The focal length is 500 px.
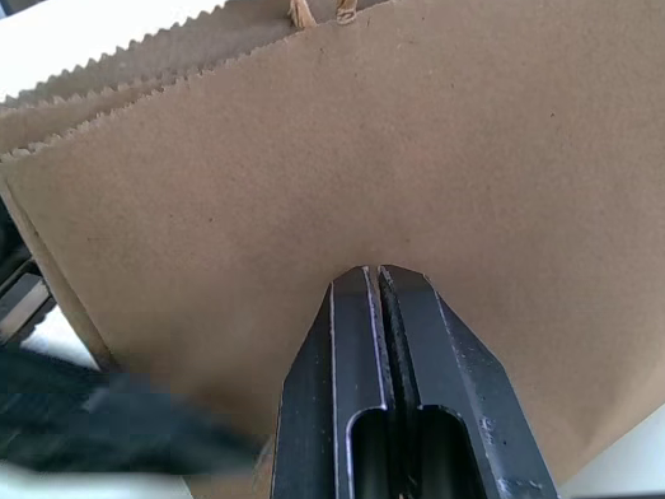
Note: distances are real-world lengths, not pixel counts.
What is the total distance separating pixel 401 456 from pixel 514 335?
0.180 ft

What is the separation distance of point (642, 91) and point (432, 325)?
77 mm

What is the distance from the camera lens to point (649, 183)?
0.112m

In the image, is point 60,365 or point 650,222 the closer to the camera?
point 60,365

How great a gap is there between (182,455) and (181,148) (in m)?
0.051

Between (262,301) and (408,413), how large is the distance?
37mm

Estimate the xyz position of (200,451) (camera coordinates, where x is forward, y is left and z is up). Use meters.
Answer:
(0.086, 0.023, -0.035)

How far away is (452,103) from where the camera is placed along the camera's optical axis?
0.095 m

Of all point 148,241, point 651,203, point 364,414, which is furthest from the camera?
point 651,203

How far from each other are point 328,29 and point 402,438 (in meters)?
0.066

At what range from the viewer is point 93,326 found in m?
0.093

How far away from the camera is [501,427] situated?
2.37 inches

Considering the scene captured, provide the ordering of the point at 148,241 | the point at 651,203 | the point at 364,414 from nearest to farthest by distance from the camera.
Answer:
the point at 364,414 < the point at 148,241 < the point at 651,203

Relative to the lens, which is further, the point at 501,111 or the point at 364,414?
the point at 501,111

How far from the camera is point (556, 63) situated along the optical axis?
0.100m

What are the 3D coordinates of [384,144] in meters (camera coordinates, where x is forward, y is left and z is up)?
(0.092, -0.010, 0.019)

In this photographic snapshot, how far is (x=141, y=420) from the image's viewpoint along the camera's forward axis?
0.083 meters

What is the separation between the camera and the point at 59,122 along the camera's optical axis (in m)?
0.084

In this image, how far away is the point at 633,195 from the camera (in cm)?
11.2

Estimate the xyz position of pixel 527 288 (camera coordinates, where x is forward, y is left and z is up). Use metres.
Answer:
(0.107, -0.041, -0.008)

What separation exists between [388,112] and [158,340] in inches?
2.40

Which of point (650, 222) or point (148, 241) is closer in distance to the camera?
point (148, 241)

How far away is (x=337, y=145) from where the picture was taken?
90 millimetres
